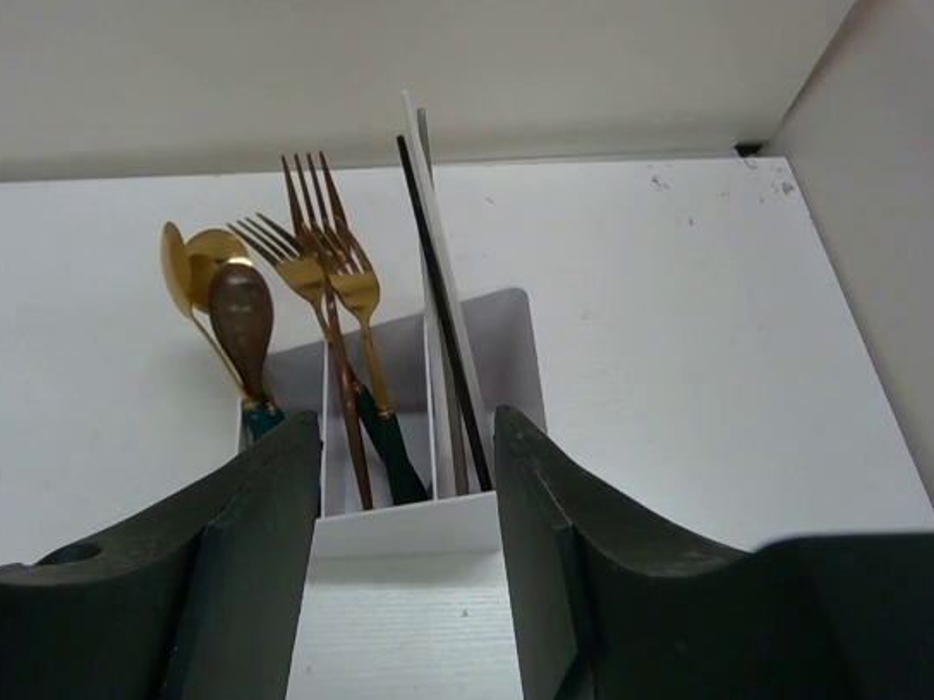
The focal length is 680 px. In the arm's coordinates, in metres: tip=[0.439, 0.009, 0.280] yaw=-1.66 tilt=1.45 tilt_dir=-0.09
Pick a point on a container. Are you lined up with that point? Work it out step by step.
Container: pixel (411, 522)
Going straight down, the gripper lands at: (420, 626)
Gap right in the picture: about -0.004 m
Gap up in the picture: about 0.030 m
Picture right, in the arm's axes = (cos(yaw), sin(yaw)) = (cos(-1.66), sin(-1.66)) = (-0.089, -0.996)
Picture up, in the arm's axes = (-sin(yaw), cos(yaw)) = (0.996, -0.089)
Move = gap right * picture right + gap up * picture up = -0.004 * (-0.089, -0.996) + 0.030 * (0.996, -0.089) = (0.030, 0.001) m
New position = tip + move = (0.439, 0.009) + (0.030, 0.001) = (0.469, 0.010) m
Distance to move = sqrt(0.030^2 + 0.001^2) = 0.030 m
Lined up (within 0.02 m)? 0.030 >= 0.02, so no
